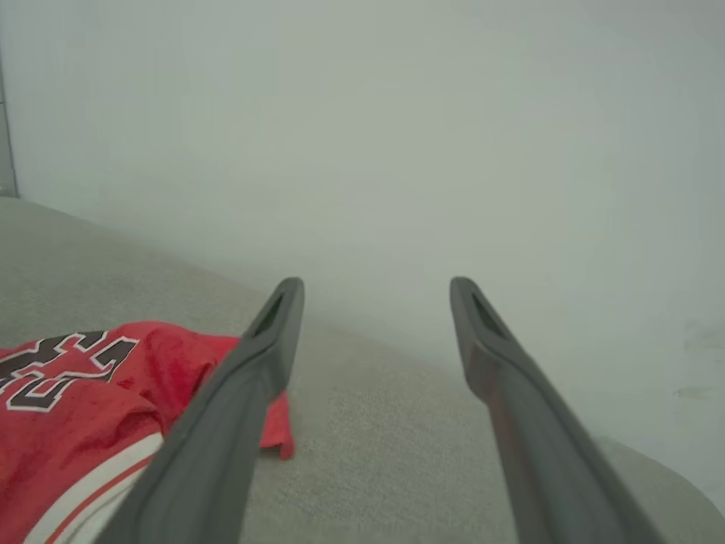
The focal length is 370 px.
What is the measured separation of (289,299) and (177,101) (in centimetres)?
69.5

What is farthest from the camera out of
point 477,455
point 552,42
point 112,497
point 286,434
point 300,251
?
point 300,251

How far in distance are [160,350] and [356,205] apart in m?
0.381

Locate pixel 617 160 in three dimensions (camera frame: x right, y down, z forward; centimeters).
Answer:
(32.6, -14.3, 45.2)

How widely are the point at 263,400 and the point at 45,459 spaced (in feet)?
0.663

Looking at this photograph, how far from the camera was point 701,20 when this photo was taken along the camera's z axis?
1.253 ft

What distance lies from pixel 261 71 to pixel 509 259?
1.575 ft

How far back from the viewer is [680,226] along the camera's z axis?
0.448 metres

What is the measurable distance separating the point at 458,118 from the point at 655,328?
0.403 m

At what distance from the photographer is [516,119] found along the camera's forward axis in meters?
0.477

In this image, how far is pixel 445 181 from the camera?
1.740 feet

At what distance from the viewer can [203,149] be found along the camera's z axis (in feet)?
2.142

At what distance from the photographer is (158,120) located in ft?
2.186

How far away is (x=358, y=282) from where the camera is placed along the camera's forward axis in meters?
0.629

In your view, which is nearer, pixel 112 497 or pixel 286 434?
pixel 112 497

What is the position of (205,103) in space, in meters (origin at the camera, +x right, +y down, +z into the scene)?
(-0.269, -0.287, 0.624)

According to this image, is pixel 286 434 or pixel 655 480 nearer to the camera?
pixel 286 434

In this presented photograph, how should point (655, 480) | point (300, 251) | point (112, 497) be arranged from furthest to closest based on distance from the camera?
point (300, 251) → point (655, 480) → point (112, 497)

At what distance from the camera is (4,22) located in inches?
28.48

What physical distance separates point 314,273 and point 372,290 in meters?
0.110

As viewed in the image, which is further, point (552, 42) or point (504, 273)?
point (504, 273)

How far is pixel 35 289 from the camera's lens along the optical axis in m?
0.378

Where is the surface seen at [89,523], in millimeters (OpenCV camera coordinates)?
(-138, 128, 182)
